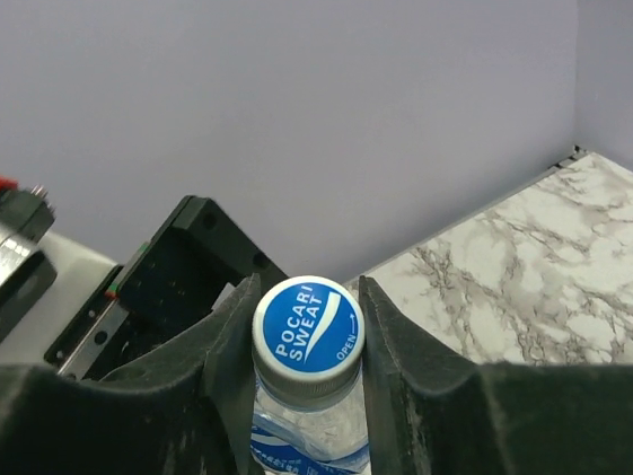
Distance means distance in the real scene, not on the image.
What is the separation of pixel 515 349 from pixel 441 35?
0.43 meters

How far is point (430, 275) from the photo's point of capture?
0.70m

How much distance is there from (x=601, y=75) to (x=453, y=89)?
247 mm

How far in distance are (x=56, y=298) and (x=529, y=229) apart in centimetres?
67.2

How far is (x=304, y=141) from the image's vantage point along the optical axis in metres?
0.61

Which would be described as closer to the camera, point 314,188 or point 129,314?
point 129,314

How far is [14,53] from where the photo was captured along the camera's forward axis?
0.45 meters

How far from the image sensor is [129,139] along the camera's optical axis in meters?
0.53

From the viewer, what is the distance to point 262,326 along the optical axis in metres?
0.12

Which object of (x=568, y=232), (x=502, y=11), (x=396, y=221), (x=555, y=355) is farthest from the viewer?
(x=396, y=221)

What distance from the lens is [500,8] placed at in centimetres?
60.0

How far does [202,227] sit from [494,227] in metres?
0.61

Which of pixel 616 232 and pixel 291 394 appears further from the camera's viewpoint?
pixel 616 232

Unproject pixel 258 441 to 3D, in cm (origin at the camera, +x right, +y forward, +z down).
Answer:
(-2.0, 15.7, 7.2)

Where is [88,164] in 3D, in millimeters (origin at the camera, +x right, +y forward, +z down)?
(-272, 532, -88)

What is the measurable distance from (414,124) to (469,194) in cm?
19.7

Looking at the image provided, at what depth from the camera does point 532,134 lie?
2.459 feet

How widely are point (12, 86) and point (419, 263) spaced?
0.58 m

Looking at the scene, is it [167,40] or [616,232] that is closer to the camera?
[167,40]

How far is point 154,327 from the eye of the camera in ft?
0.68

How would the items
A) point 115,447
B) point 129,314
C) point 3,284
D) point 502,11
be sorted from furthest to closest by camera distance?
point 502,11
point 129,314
point 3,284
point 115,447

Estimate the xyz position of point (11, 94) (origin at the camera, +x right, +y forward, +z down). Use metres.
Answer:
(-0.319, 0.467, -0.150)

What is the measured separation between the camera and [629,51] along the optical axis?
1.978 ft
